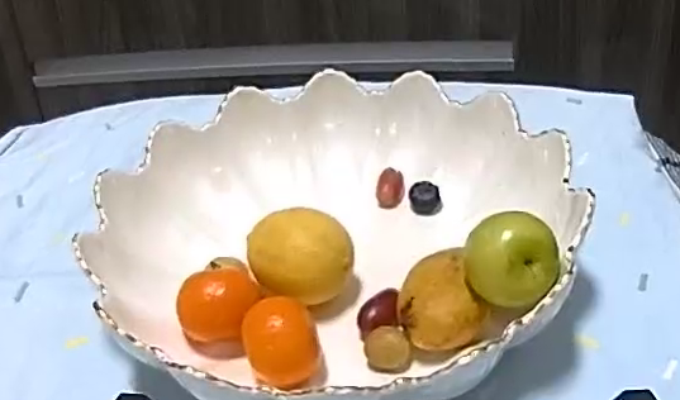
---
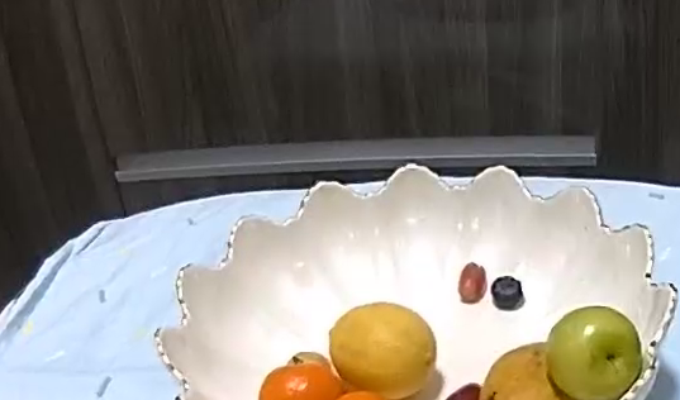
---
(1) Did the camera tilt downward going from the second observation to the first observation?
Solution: yes
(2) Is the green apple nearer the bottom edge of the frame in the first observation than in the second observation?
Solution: no
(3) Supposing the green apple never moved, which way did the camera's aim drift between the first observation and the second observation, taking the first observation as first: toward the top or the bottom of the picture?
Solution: the top
